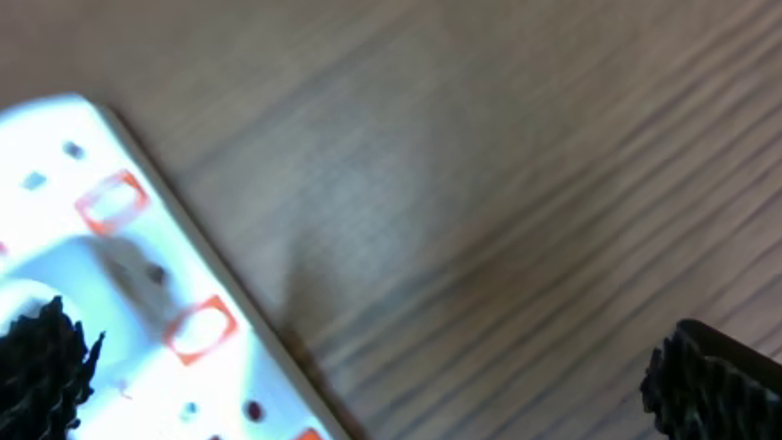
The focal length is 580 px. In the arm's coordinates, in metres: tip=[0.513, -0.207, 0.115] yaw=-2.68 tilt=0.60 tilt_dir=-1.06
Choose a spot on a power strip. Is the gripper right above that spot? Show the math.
Power strip: at (54, 210)
Spot straight below the gripper: (396, 287)
Gap right in the picture ≈ -0.118 m
Gap up in the picture ≈ 0.026 m
Picture right, in the arm's axes = (cos(yaw), sin(yaw)) = (cos(-2.68), sin(-2.68)) = (-0.895, -0.445)
Picture up, in the arm's axes = (-sin(yaw), cos(yaw)) = (0.445, -0.895)
Move = gap right × picture right + gap up × picture up = -0.118 × (-0.895, -0.445) + 0.026 × (0.445, -0.895) = (0.117, 0.029) m
Goal = tip + move = (0.513, -0.207) + (0.117, 0.029) = (0.630, -0.178) m
Length of the move = √(0.117² + 0.029²) = 0.121 m
Lined up (within 0.02 m)? 0.121 ≥ 0.02, so no
